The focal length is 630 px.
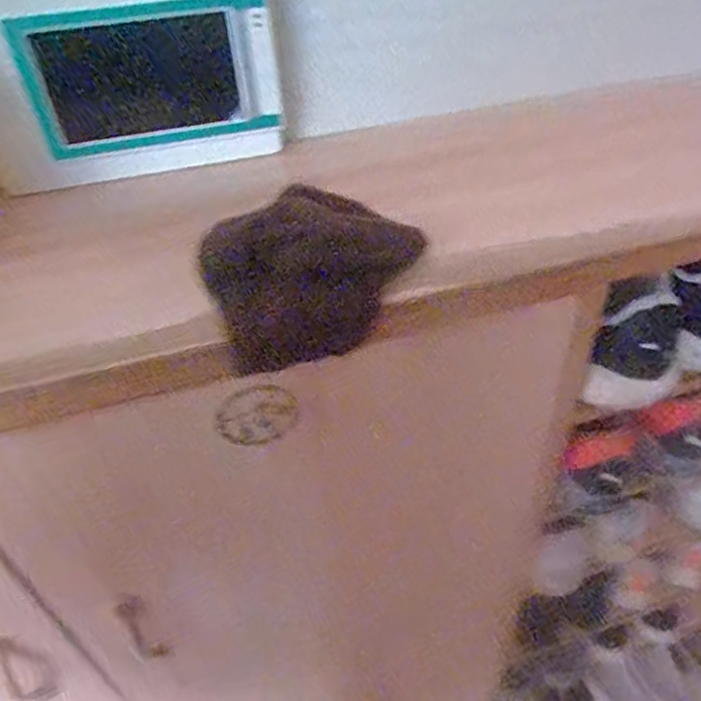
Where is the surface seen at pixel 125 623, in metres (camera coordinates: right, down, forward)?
(-0.203, 0.248, 0.571)

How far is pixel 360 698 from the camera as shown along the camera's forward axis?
2.768ft

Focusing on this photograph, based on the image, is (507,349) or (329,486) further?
(329,486)

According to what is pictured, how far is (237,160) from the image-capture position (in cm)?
59.1

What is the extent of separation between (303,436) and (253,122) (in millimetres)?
295

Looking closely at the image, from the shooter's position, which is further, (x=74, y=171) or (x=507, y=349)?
(x=74, y=171)

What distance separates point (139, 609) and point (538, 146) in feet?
1.94

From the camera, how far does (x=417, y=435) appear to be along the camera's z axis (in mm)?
528

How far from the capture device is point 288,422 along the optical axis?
18.03 inches

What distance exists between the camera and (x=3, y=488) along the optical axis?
1.396ft

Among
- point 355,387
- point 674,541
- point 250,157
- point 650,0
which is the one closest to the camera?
point 355,387

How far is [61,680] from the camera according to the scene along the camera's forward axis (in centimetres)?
59.0

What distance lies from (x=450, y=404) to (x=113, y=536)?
0.942 ft

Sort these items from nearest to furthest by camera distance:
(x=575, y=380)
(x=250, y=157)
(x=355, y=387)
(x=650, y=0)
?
(x=355, y=387), (x=575, y=380), (x=250, y=157), (x=650, y=0)

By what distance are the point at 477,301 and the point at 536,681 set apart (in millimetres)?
956

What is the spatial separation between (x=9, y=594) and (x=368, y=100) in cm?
55.0

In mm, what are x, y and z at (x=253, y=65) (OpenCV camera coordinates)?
(-84, -249, 552)

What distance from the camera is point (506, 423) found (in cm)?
54.9

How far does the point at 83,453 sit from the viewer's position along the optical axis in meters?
0.42

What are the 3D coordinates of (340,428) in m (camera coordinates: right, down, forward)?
(-0.008, 0.061, 0.489)

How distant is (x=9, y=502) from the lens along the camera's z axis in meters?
0.44

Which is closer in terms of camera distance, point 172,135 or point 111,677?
point 172,135

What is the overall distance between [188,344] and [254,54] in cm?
28.8
